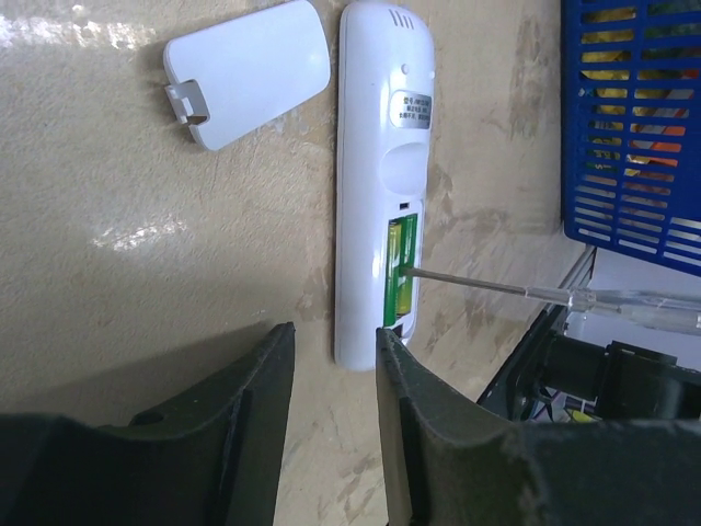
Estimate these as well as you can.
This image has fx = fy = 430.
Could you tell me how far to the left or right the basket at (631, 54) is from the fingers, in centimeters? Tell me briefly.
Maybe 22.1 cm right.
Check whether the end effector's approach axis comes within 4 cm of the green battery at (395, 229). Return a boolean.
True
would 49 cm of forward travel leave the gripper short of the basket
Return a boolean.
False
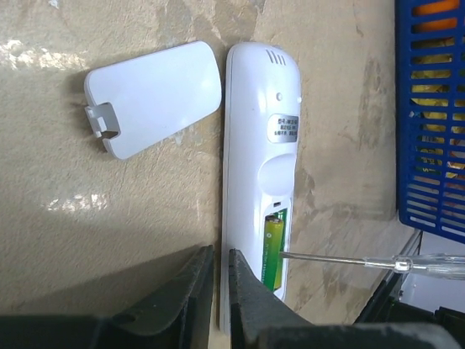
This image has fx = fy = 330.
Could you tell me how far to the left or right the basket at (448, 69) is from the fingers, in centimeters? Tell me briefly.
Maybe 21.5 cm right.
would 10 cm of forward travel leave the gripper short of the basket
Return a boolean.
True
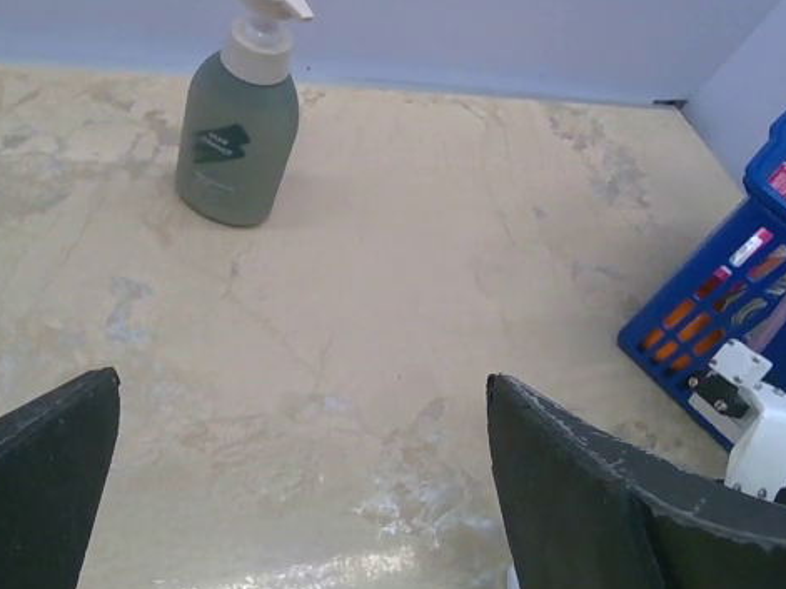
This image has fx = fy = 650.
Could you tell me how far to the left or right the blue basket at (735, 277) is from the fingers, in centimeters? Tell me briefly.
Maybe 30.4 cm right.
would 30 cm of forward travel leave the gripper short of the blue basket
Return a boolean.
False
